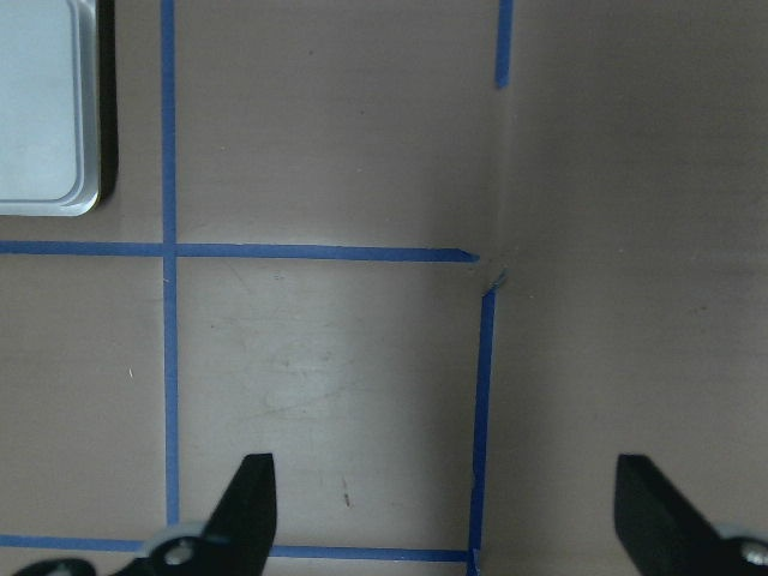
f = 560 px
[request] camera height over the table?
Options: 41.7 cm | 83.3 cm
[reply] 41.7 cm
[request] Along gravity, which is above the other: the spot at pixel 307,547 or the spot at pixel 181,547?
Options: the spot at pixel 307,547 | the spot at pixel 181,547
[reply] the spot at pixel 181,547
